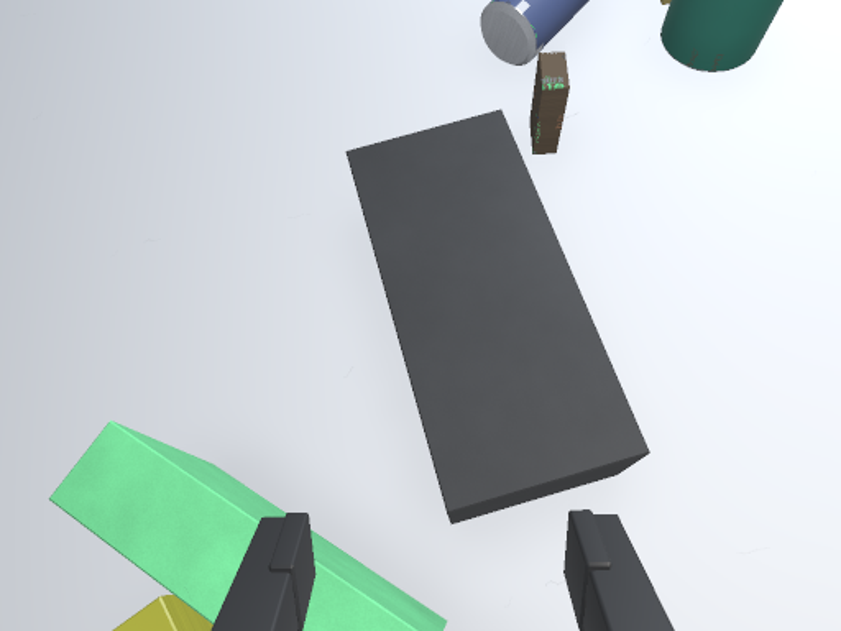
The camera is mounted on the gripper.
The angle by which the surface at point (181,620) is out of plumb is 1°.
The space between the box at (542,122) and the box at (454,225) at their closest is 33 millimetres.
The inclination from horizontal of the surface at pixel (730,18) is 90°.
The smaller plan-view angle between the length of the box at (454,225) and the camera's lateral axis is 75°.
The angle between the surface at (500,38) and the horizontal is 90°.
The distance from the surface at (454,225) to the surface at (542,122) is 127 millimetres.
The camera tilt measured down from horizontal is 66°.
